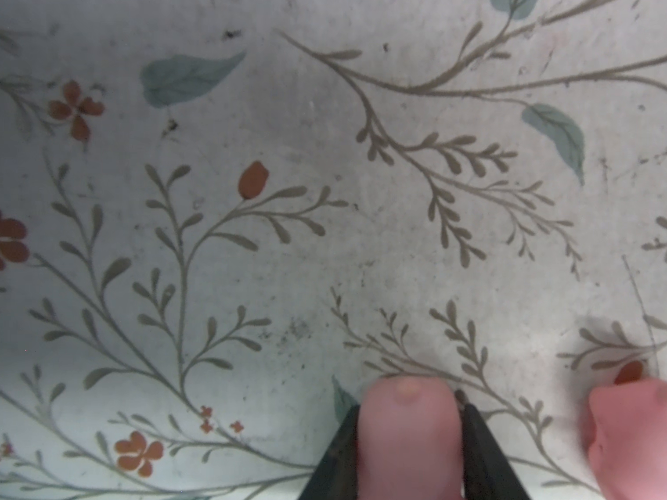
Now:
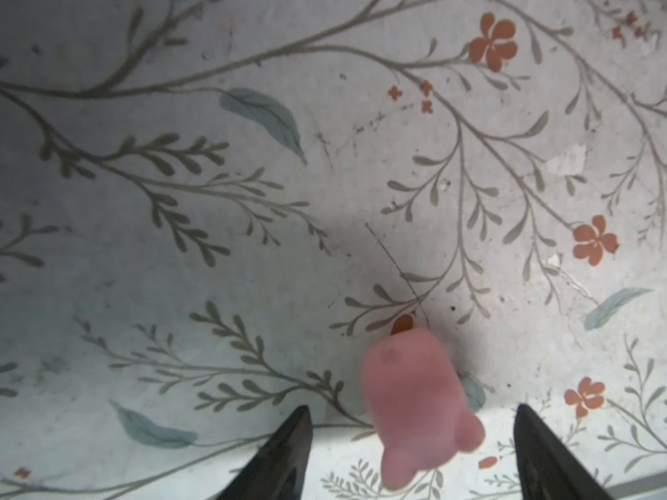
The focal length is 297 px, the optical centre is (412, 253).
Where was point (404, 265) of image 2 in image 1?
[649, 307]
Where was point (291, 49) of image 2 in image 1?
[600, 75]
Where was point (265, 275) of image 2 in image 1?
[511, 287]
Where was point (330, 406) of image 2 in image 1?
[532, 440]
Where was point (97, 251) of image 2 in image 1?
[371, 231]
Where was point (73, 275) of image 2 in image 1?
[345, 249]
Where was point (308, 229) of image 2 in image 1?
[566, 249]
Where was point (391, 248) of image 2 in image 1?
[641, 286]
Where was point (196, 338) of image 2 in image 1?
[427, 335]
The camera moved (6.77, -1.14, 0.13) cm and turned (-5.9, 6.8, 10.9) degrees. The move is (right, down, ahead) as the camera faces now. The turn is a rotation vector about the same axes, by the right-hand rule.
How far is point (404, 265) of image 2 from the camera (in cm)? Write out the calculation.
Same point in image 1: (649, 307)
Lens distortion: small
Corrected for the turn = (649, 307) rotated by (5.9, -6.8, -10.9) degrees = (598, 234)
Parallax in x = 598 - 404 = 194 px
Pixels from centre = 598 - 412 = 186 px
Depth = (focal length * move right - pixels from centre * move ahead) / parallax = (297 * 6.77 - 186 * 0.13) / 194 = (2010.69 - 24.18) / 194 = 1986.51 / 194 = 10.2 cm
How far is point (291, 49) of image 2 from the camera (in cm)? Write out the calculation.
Same point in image 1: (600, 75)
Lens distortion: small, but non-square pixels can throw off triangulation
Depth by eye: about 8.4 cm
